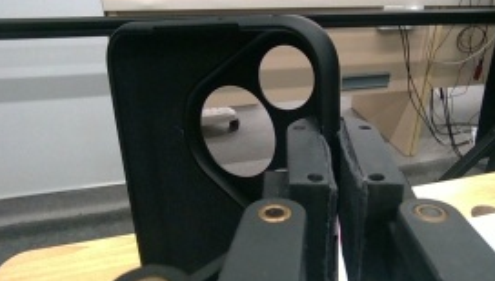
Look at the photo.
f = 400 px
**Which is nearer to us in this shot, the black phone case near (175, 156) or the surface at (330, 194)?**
The surface at (330, 194).

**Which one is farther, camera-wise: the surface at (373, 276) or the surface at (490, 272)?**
The surface at (373, 276).

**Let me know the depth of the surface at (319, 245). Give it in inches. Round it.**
About 3 inches.

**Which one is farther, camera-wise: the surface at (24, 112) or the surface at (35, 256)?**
The surface at (24, 112).

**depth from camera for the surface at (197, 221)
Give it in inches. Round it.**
About 7 inches.

